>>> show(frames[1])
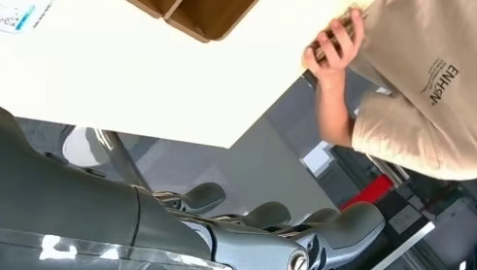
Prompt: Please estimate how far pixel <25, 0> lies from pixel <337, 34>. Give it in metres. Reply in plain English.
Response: About 0.416 m apart.

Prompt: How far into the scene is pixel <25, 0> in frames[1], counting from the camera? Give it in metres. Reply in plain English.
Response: It's roughly 0.302 m from the lens.

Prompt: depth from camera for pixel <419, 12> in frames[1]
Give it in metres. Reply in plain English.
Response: 0.821 m or so.

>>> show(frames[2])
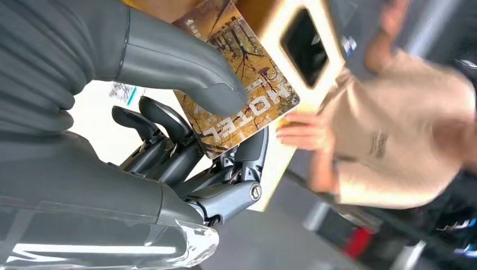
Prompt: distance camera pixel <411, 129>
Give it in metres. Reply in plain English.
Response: It's 0.703 m away.

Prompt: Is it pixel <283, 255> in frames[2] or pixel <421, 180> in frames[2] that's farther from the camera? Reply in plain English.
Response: Pixel <283, 255> in frames[2], it's more distant.

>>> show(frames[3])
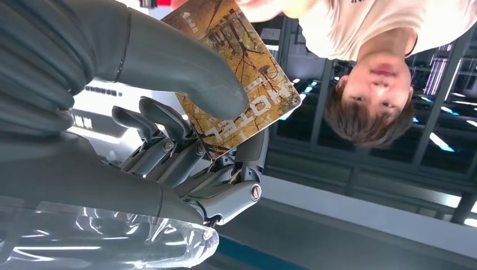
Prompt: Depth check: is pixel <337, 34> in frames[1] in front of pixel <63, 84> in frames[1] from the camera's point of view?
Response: no

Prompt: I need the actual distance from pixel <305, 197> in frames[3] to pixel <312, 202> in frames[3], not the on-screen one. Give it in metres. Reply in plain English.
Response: Roughly 0.100 m in a straight line.

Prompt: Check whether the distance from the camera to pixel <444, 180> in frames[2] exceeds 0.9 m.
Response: no

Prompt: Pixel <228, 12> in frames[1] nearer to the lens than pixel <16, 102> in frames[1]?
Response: yes

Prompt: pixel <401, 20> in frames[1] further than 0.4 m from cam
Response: yes

